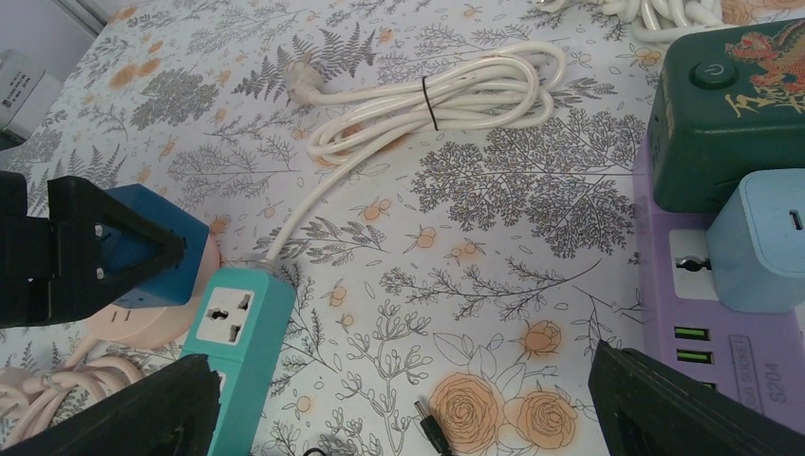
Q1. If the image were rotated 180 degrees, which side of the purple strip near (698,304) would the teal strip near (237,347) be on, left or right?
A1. right

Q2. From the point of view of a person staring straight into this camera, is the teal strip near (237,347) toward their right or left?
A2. right

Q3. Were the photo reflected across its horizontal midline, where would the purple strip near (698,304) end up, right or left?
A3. right

